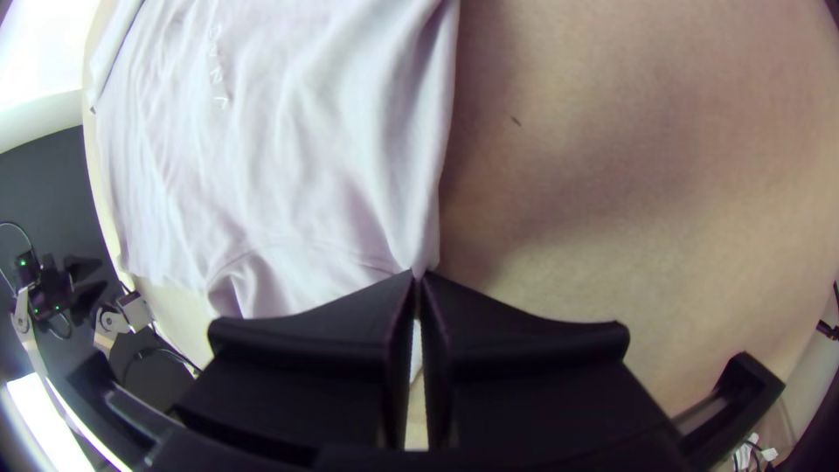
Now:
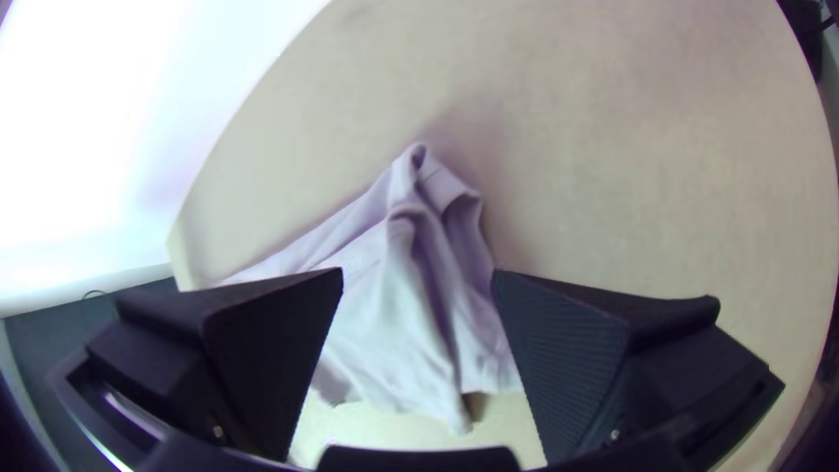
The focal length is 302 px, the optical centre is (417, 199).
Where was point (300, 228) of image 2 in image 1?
out of view
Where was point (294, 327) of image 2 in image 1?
on the gripper
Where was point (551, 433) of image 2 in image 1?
on the gripper
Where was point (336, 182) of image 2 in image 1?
out of view
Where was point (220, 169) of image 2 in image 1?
out of view
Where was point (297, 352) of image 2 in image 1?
on the gripper
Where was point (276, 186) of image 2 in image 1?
out of view
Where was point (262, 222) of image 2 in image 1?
out of view
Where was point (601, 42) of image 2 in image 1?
out of view
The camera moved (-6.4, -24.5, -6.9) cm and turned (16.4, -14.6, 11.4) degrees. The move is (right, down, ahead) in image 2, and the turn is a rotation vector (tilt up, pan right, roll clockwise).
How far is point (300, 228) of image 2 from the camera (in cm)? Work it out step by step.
In image 1: out of view, so can't triangulate
Estimated depth ≈ 27.2 cm
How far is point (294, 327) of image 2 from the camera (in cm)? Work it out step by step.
In image 1: it moves with the camera, so can't triangulate
Estimated depth ≈ 7.6 cm
